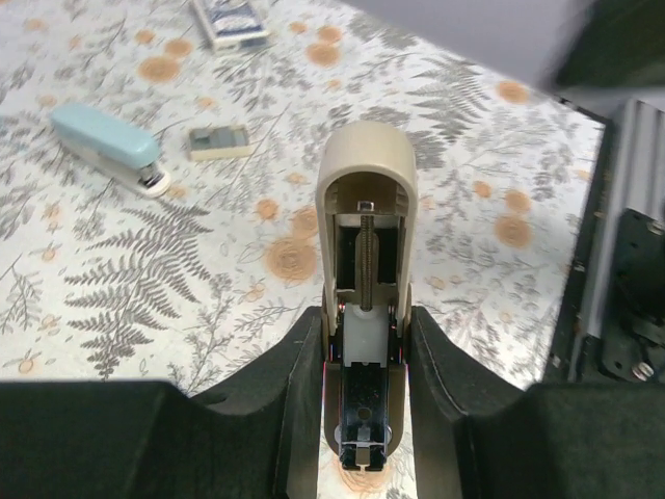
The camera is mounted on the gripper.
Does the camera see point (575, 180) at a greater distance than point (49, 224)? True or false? true
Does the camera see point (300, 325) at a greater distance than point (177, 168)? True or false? false
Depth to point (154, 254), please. 38.2 cm
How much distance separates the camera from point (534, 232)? 43.7 cm
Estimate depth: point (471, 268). 40.7 cm
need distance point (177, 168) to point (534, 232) 35.3 cm
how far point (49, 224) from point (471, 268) 36.2 cm
